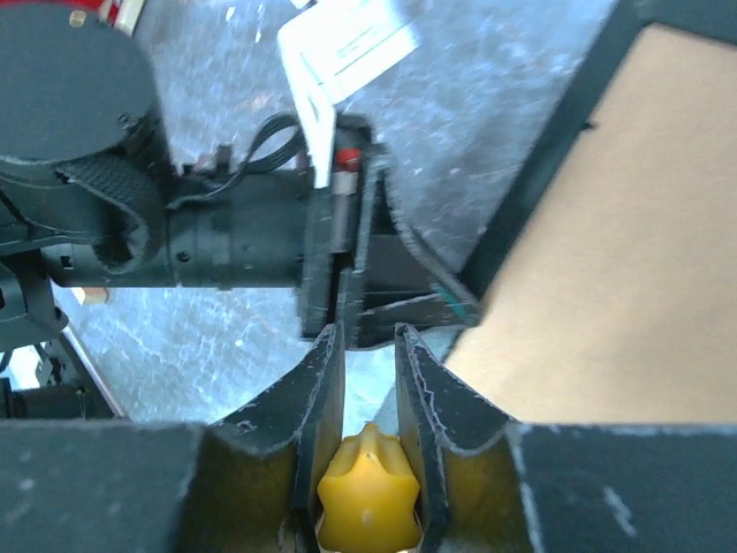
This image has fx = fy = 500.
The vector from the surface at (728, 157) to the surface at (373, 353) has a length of 22.6 cm.
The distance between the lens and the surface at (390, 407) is 32.9 cm.
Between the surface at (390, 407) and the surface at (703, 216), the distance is 20.8 cm.
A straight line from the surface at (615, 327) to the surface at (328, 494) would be 21.2 cm long.
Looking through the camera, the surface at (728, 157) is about 21.8 cm away.
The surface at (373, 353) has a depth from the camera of 34.1 cm.
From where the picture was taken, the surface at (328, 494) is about 7.2 cm away.
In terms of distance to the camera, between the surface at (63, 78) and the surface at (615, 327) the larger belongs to the surface at (615, 327).
